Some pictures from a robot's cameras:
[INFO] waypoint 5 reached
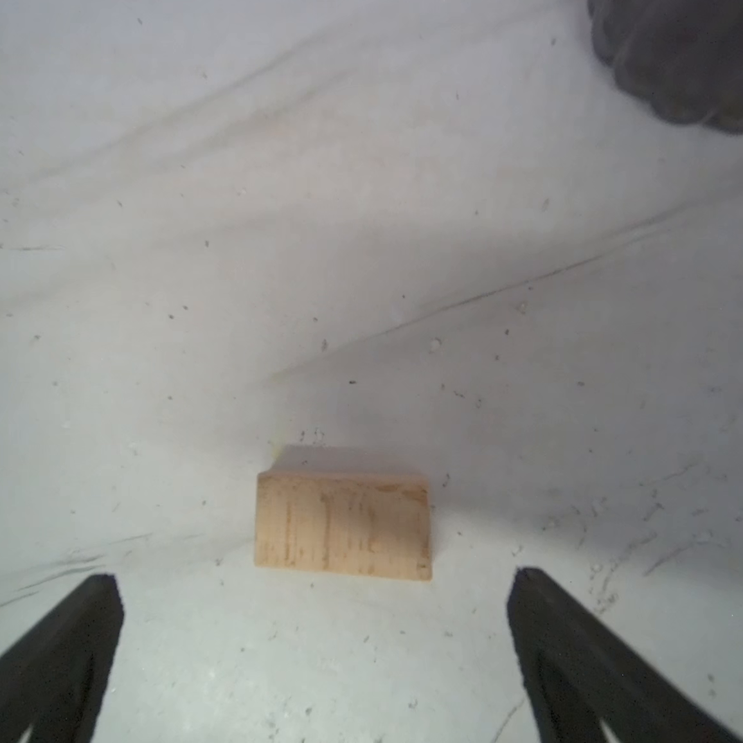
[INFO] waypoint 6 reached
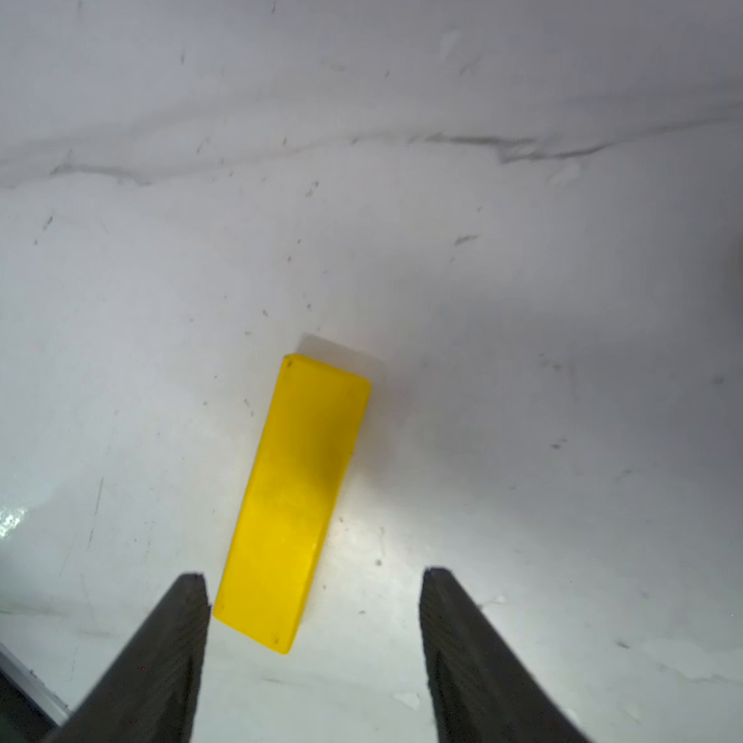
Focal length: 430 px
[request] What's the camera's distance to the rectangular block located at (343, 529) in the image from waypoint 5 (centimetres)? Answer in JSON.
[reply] {"answer_cm": 14.4}
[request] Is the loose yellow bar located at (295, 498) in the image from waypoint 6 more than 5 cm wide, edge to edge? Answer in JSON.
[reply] {"answer": false}
